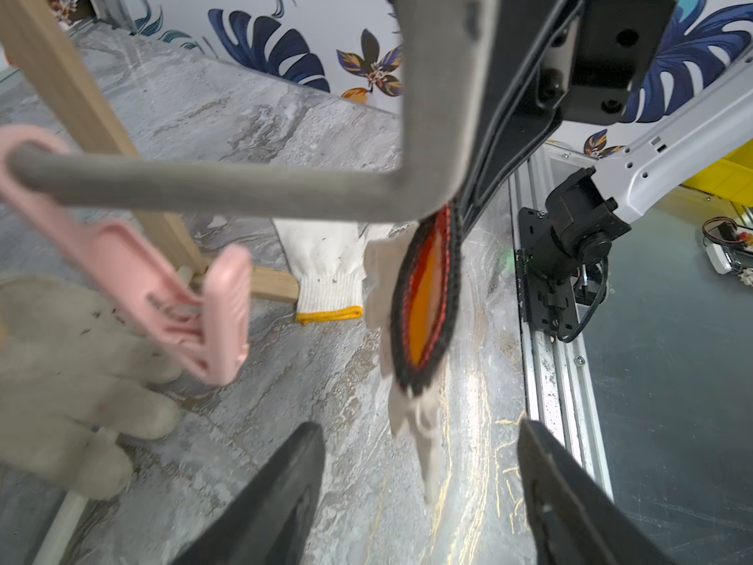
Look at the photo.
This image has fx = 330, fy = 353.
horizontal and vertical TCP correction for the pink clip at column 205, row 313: 5 cm left and 4 cm up
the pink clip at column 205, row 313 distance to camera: 8 cm
